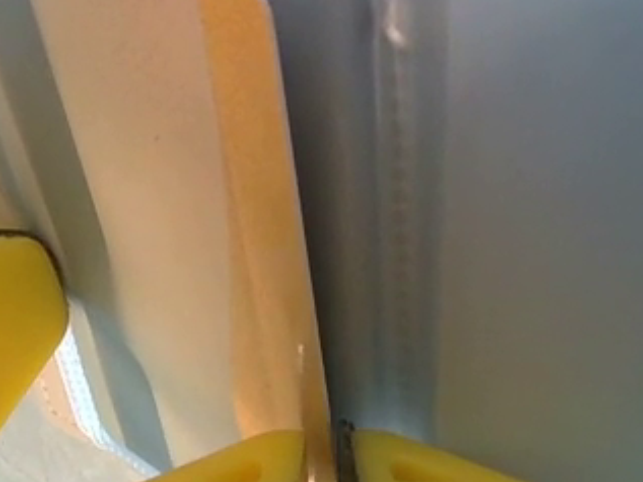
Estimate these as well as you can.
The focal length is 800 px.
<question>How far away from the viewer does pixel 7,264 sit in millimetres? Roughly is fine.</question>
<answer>About 108 mm.</answer>
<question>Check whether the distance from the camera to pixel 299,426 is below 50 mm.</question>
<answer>No.</answer>
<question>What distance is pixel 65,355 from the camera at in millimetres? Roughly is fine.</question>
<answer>About 137 mm.</answer>
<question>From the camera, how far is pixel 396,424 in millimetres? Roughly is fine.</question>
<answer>About 91 mm.</answer>
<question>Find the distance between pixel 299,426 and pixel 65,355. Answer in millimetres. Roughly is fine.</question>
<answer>About 57 mm.</answer>
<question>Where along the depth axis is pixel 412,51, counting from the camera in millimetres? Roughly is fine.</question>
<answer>About 68 mm.</answer>
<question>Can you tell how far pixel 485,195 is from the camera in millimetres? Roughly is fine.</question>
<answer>About 70 mm.</answer>
